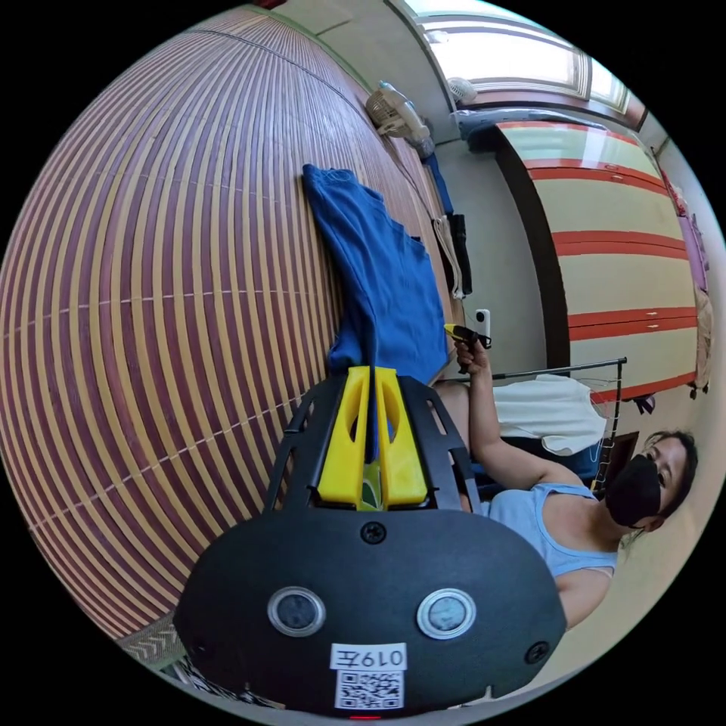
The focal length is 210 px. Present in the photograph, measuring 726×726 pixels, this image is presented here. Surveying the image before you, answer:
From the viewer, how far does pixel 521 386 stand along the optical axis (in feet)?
4.13

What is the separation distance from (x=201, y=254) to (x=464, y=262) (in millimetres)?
1347

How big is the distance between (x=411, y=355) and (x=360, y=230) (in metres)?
0.29

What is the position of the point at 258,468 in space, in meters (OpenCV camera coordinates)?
(-0.089, 0.080, 0.149)

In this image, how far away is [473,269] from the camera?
1.89 m

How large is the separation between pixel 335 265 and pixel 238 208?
138mm

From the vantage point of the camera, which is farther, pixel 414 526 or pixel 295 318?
pixel 295 318

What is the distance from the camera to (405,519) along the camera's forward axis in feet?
0.16

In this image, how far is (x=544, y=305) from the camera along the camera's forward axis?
1.52 metres

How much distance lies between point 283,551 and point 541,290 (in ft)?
7.62

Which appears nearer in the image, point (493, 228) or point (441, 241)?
point (441, 241)

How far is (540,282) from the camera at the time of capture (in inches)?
58.19

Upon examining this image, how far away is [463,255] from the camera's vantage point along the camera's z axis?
1.09 meters

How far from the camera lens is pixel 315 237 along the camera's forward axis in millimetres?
214

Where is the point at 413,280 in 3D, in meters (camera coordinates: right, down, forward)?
(0.117, -0.232, 0.513)

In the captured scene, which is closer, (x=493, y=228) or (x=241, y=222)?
(x=241, y=222)

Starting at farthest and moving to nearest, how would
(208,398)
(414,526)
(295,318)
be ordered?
1. (295,318)
2. (208,398)
3. (414,526)

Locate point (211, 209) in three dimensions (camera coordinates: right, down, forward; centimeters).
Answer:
(-12.0, -12.4, 10.8)

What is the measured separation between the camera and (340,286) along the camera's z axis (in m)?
0.26

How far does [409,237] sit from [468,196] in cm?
204.1

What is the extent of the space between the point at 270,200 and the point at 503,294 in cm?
226.7

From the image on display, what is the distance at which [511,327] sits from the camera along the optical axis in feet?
6.05

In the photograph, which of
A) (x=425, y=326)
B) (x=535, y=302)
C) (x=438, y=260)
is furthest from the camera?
(x=535, y=302)
